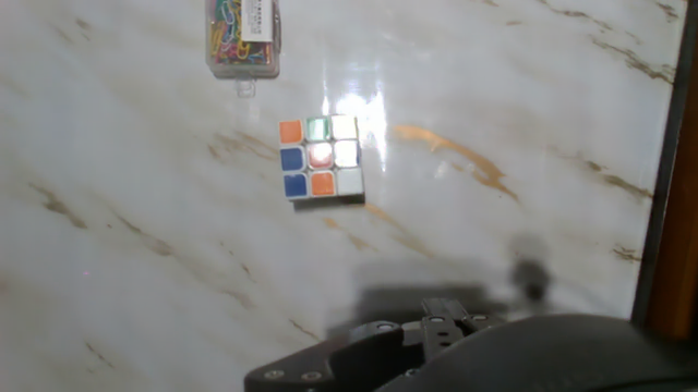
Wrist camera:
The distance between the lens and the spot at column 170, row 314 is 389 millimeters.
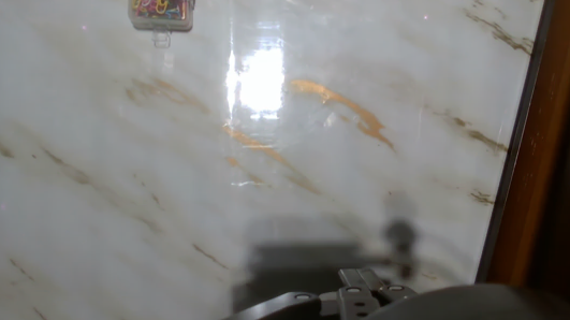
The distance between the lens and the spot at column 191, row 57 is 433 millimeters.
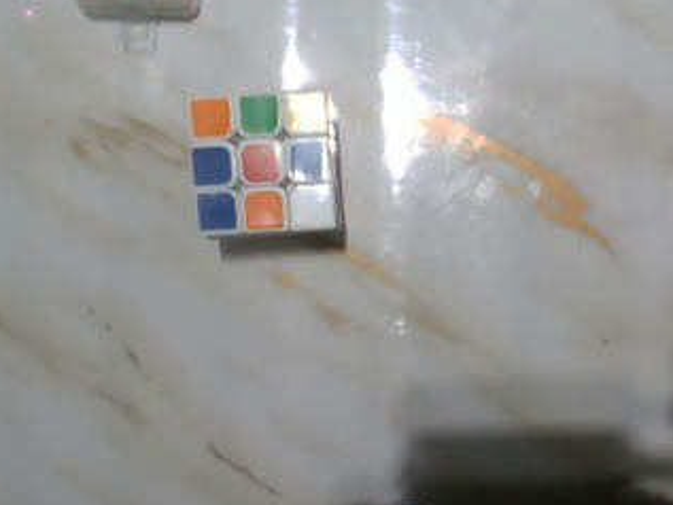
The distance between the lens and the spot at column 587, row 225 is 422 millimeters.
